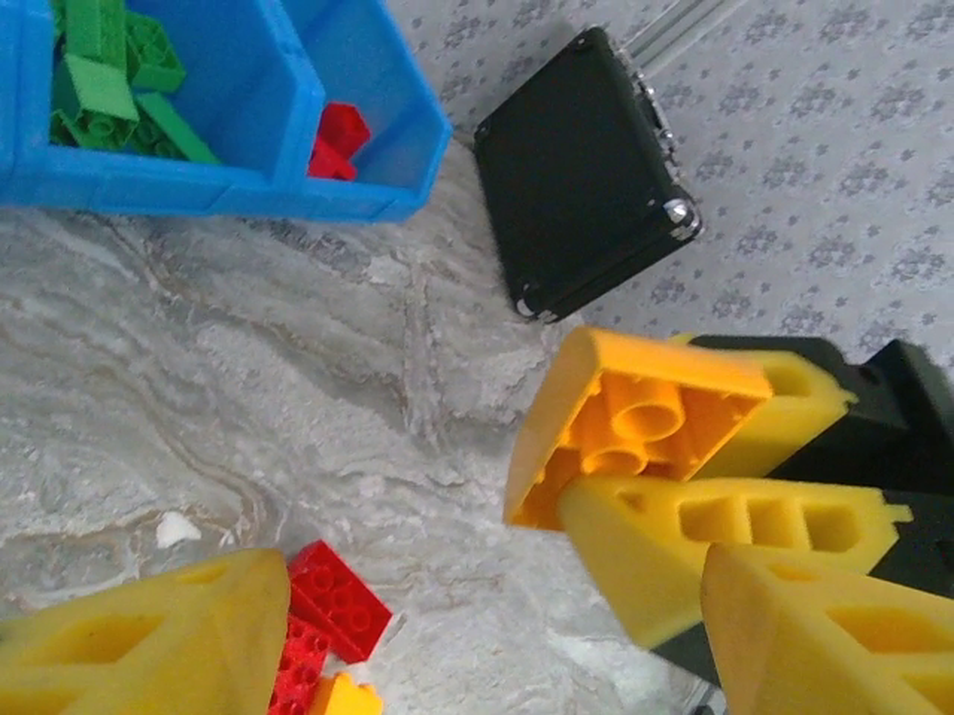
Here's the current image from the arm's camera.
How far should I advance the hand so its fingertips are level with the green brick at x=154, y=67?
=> Approx. 36.6 cm.
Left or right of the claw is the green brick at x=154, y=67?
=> Left.
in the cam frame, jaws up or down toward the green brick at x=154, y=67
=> Up.
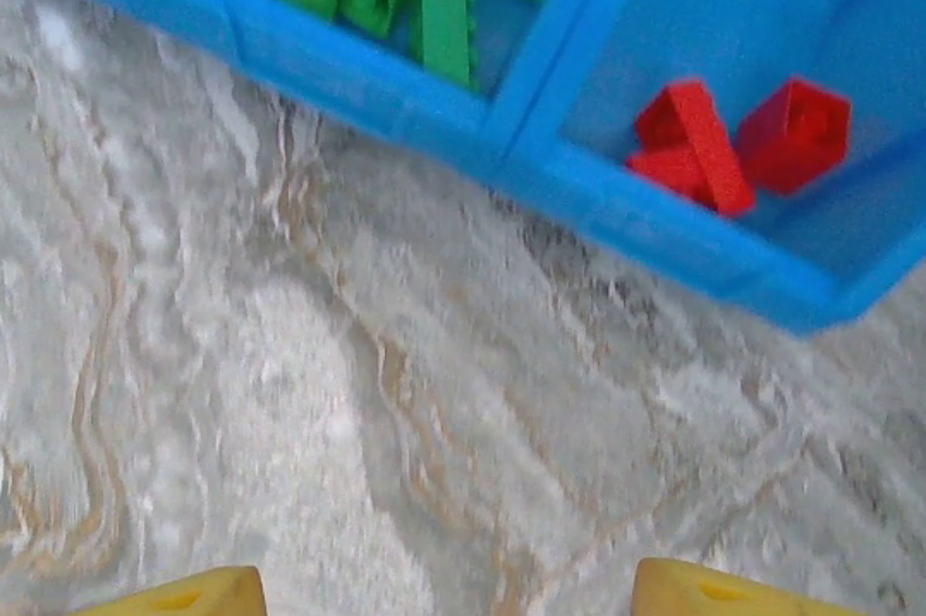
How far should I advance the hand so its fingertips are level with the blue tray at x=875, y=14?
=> Approx. 28.9 cm.
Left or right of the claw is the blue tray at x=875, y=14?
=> Right.
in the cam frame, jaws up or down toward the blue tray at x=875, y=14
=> Up.
